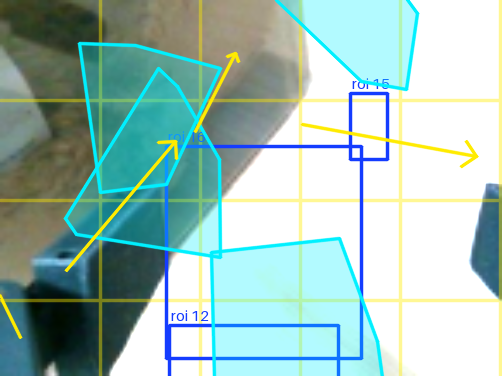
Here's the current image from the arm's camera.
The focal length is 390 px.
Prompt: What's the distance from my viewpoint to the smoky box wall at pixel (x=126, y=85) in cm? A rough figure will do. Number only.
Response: 13

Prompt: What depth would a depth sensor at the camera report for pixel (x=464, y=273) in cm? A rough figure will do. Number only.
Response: 13

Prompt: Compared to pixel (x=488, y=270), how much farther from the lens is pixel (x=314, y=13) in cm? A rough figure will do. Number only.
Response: 14

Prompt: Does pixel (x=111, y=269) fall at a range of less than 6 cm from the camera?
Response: nope

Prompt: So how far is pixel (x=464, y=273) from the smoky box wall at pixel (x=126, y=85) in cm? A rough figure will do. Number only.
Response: 13

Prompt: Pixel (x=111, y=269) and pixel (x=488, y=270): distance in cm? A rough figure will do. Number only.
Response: 8

